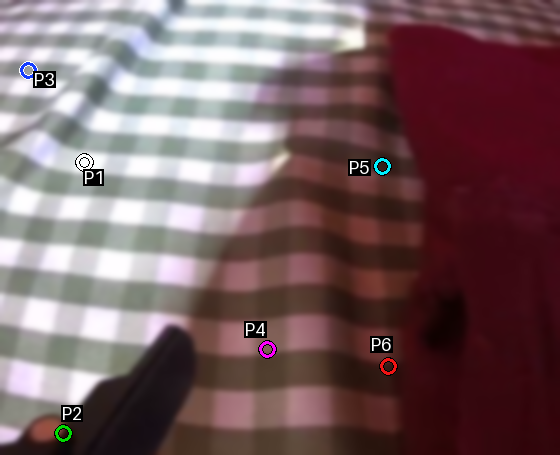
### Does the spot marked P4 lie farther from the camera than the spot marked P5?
nope

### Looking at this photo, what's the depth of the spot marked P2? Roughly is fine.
~3 inches

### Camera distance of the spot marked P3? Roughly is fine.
~11 inches

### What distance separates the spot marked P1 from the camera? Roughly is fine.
~9 inches

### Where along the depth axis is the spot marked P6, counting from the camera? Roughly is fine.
~7 inches

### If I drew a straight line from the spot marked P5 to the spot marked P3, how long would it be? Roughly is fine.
~9 inches

